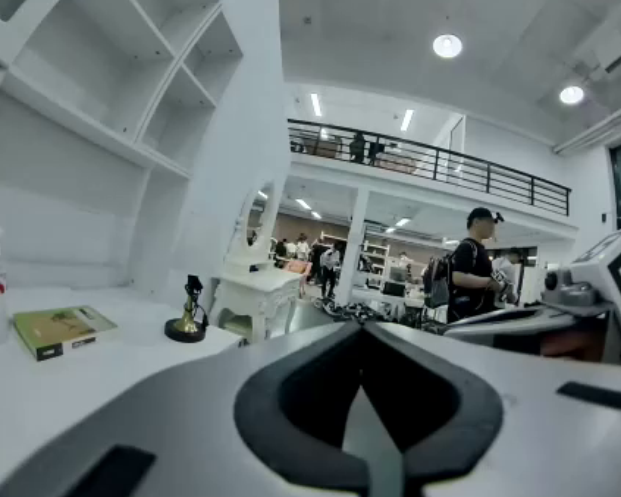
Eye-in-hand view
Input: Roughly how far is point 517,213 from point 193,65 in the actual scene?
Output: approximately 5.82 metres
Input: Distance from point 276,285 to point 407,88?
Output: approximately 5.17 metres
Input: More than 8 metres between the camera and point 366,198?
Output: nope
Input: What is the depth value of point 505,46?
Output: approximately 2.31 metres
